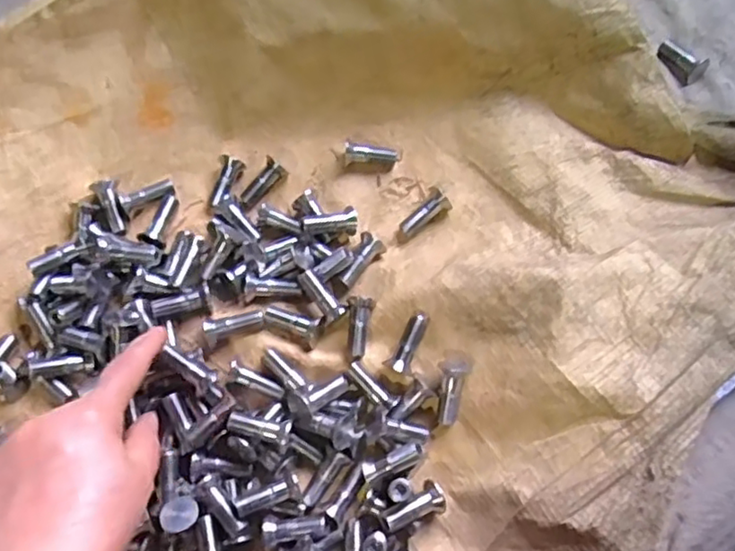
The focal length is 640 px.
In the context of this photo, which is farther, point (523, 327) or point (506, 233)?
point (506, 233)

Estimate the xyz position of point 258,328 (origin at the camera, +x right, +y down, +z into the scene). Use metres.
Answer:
(-0.065, 0.032, 0.394)

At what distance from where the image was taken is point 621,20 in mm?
402

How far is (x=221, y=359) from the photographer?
0.397 meters

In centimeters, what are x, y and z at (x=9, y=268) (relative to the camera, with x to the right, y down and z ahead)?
(-23.0, -0.4, 42.9)

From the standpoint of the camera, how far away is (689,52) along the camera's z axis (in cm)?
45.0

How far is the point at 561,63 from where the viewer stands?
1.387 ft

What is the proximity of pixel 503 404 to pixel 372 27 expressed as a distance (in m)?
0.246

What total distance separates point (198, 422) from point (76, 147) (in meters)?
0.207

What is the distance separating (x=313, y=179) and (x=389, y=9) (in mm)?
120

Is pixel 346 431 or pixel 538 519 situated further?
pixel 346 431

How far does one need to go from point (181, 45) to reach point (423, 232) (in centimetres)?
20.8

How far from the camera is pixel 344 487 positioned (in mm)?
364

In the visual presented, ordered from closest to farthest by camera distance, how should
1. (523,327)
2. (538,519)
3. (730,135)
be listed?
1. (538,519)
2. (523,327)
3. (730,135)

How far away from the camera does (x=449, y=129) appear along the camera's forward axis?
0.443m

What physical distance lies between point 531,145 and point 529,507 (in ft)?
0.741

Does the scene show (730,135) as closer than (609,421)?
No

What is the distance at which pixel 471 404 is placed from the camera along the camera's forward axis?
14.47 inches

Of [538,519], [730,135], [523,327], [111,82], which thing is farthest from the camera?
[111,82]

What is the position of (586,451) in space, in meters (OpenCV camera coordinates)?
(0.113, 0.091, 0.327)

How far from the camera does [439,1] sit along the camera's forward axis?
1.310ft

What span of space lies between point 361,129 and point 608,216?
0.576ft

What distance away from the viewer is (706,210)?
1.302ft
